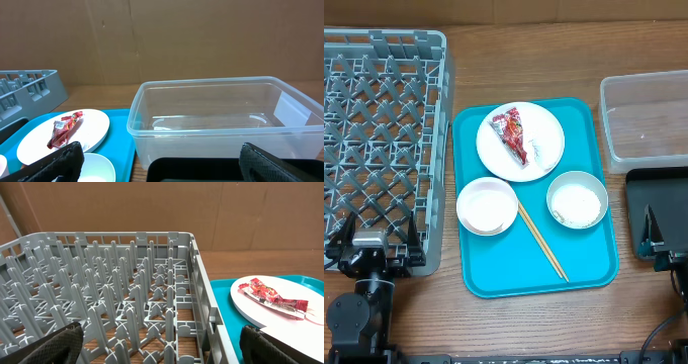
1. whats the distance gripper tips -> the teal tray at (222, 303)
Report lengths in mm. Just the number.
295
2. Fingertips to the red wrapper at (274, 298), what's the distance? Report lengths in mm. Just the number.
335
